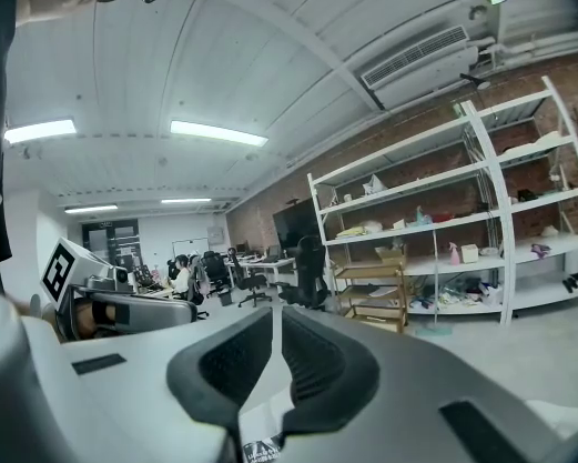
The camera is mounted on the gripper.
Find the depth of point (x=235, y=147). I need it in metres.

2.54 m

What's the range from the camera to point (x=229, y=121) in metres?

1.91 m

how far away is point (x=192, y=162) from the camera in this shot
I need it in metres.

2.60 m

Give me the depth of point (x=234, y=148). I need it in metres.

2.56 m

